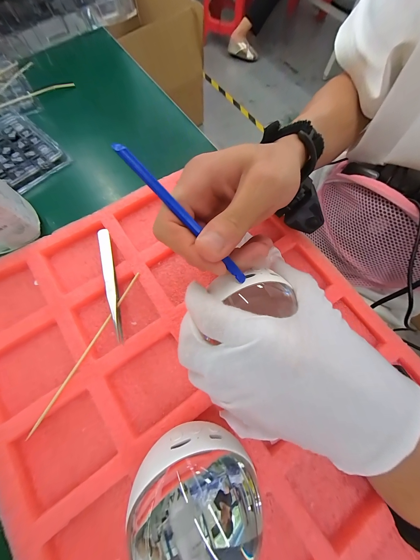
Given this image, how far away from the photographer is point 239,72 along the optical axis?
1.538 metres

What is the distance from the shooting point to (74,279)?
19.7 centimetres

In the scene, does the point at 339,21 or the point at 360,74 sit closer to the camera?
the point at 360,74

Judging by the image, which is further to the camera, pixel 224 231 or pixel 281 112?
pixel 281 112

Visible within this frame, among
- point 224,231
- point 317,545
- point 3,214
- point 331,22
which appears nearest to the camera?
point 224,231

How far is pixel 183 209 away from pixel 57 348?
0.172 meters

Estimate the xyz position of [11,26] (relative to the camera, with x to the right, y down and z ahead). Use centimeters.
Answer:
(-31.4, -40.1, 31.6)

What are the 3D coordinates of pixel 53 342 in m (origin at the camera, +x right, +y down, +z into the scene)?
(-0.143, 0.057, 0.183)

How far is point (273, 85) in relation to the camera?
153.1 centimetres

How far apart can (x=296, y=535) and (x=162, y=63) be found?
1574 mm

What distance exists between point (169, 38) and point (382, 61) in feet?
4.053

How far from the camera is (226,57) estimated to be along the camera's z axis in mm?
1562

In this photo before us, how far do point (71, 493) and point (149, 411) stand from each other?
72 millimetres

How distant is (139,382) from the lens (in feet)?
0.580

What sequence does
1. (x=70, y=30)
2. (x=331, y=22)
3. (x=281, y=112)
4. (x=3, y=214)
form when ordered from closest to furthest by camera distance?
(x=3, y=214)
(x=70, y=30)
(x=281, y=112)
(x=331, y=22)

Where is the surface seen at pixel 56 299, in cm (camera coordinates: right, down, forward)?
(-14.2, 1.8, 18.6)

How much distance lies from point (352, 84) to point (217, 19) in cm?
215.0

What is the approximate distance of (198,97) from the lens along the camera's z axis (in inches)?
47.39

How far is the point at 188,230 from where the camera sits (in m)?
0.120

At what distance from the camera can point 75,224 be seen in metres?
0.208

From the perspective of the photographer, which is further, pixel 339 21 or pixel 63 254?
pixel 339 21

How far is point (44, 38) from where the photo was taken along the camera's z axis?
0.331 m

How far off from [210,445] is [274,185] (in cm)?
15.6
